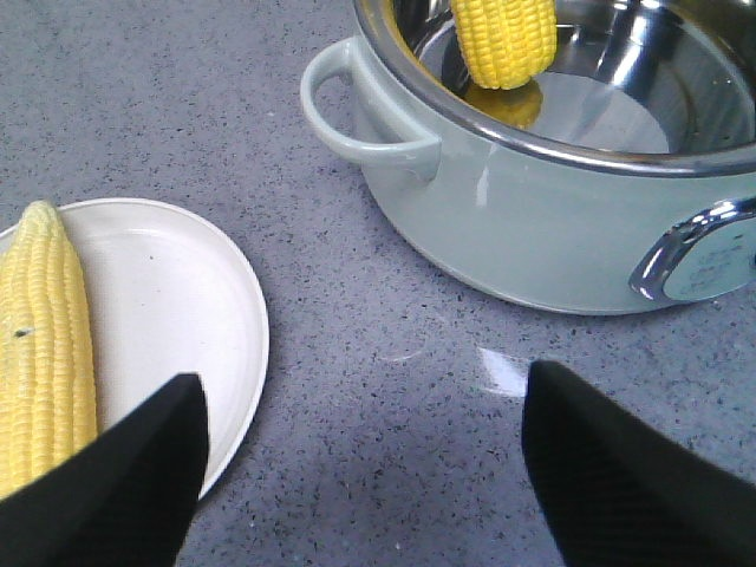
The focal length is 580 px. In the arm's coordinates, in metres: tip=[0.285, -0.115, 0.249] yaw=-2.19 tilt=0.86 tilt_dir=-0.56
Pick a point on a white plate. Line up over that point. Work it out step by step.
White plate: at (177, 308)
Where the gripper would land: (381, 496)
Offset right in the picture ≈ -0.112 m
Offset up in the picture ≈ 0.098 m
Picture right, in the arm's axes = (cos(yaw), sin(yaw)) = (cos(-2.19), sin(-2.19)) = (-0.580, -0.814)
Picture up, in the arm's axes = (-sin(yaw), cos(yaw)) = (0.814, -0.580)
Move = offset right × picture right + offset up × picture up = -0.112 × (-0.580, -0.814) + 0.098 × (0.814, -0.580) = (0.145, 0.034) m
Target = tip + move = (0.285, -0.115) + (0.145, 0.034) = (0.430, -0.081) m
Distance to move = √(0.145² + 0.034²) = 0.149 m
Lined up before the move (within 0.02 m)? 0.149 ≥ 0.02, so no
